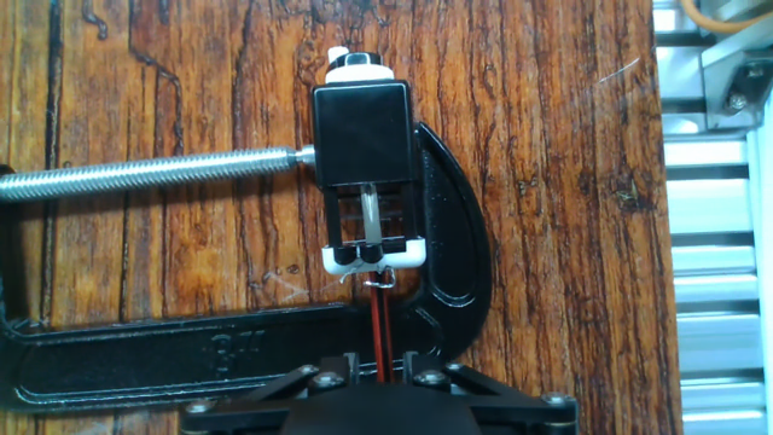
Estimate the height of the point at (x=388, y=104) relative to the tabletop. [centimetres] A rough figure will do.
Roughly 8 cm
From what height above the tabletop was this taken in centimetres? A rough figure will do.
Roughly 31 cm
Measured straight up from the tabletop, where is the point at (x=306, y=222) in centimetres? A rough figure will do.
Roughly 0 cm
